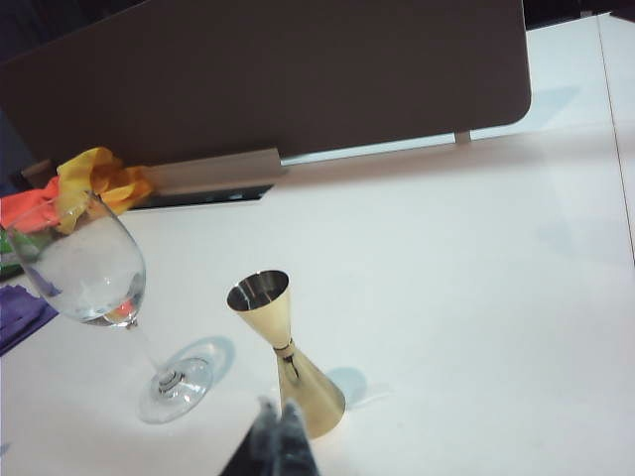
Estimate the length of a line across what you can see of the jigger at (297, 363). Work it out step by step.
Physical span ≈ 13.0 cm
Edge pixels: (250, 275), (332, 427)
Span in pixels = √((332 - 250)² + (427 - 275)²) = 173 px
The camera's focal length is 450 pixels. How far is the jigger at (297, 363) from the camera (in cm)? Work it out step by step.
Distance = focal length · physical span / span in pixels = 450 · 13.0 / 173 = 33.8 cm
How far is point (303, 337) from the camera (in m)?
0.434
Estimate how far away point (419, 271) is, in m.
0.466
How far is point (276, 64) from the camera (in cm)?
74.0
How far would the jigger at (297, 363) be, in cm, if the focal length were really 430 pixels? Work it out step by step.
Distance = focal length · physical span / span in pixels = 430 · 13.0 / 173 = 32.3 cm
